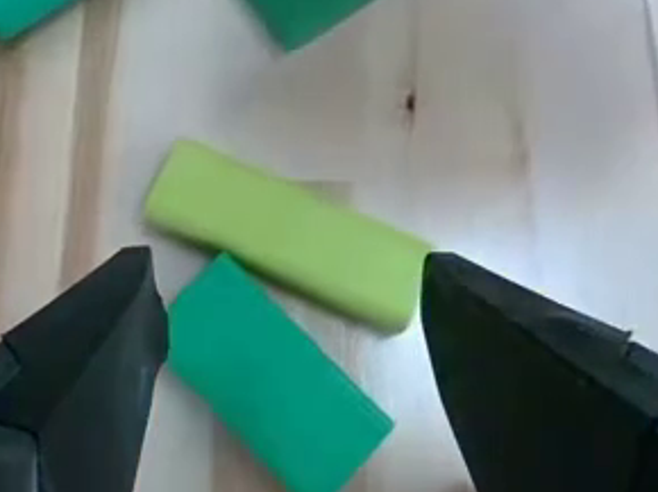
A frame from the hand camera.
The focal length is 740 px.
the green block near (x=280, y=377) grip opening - 3.0 cm
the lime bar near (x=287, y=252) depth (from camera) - 19.1 cm
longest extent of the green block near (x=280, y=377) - 6.0 cm
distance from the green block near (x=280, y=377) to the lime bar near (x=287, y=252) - 3.1 cm
